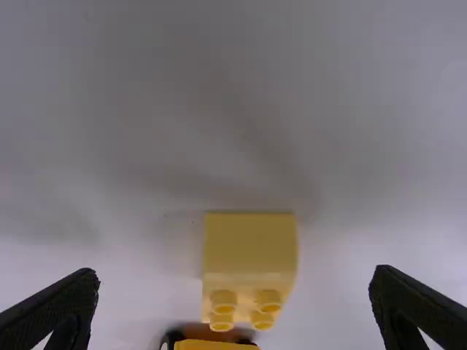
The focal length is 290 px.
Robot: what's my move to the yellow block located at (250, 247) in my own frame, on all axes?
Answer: right 0.2 inches, up 0.3 inches and forward 0.3 inches
